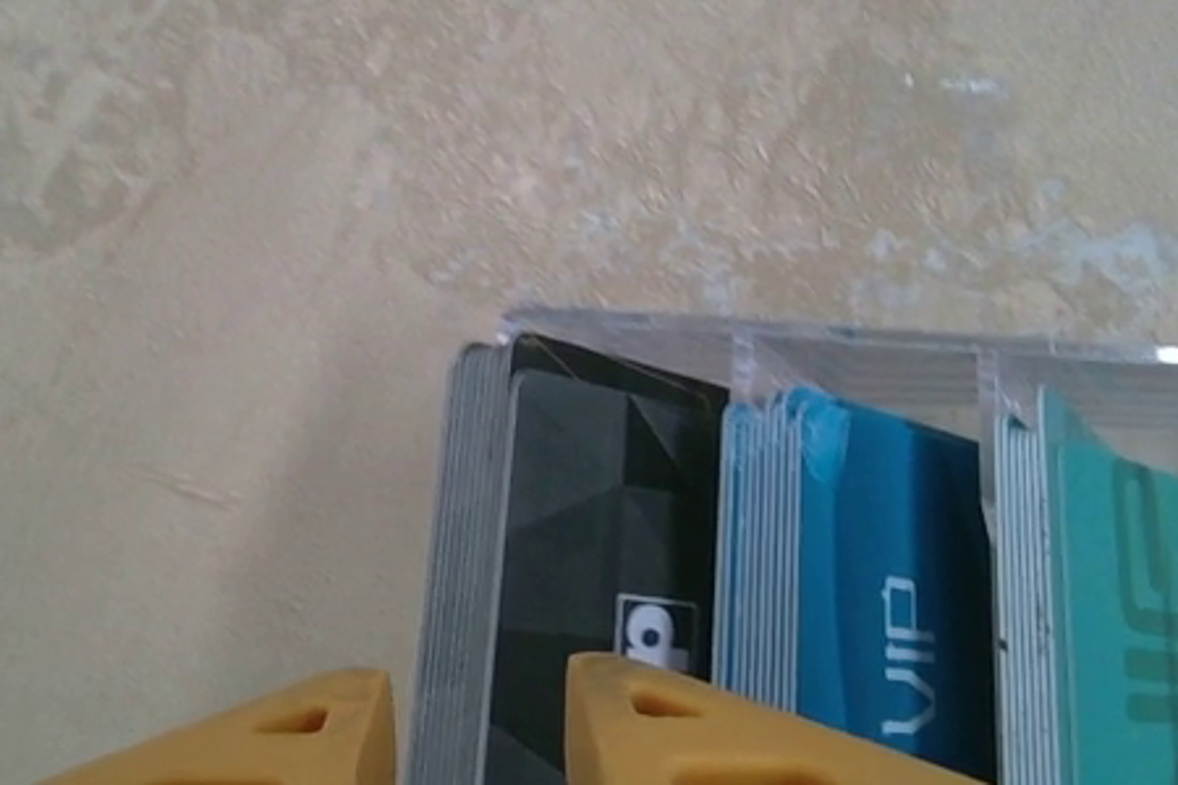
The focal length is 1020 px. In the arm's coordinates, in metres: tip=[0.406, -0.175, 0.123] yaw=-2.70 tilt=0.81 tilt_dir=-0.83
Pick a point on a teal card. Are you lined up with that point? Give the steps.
Teal card: pixel (1150, 650)
Going straight down, the gripper lands at: (556, 690)
Offset right in the picture ≈ 0.074 m
Offset up in the picture ≈ 0.005 m
Picture right, in the arm's axes = (cos(yaw), sin(yaw)) = (cos(-2.70), sin(-2.70)) = (-0.904, -0.427)
Picture up, in the arm's axes = (-sin(yaw), cos(yaw)) = (0.427, -0.904)
Move = offset right × picture right + offset up × picture up = 0.074 × (-0.904, -0.427) + 0.005 × (0.427, -0.904) = (-0.065, -0.036) m
New position = tip + move = (0.406, -0.175) + (-0.065, -0.036) = (0.341, -0.211) m
Distance to move = √((-0.065)² + (-0.036)²) = 0.074 m
Lined up (within 0.02 m)? 0.074 ≥ 0.02, so no
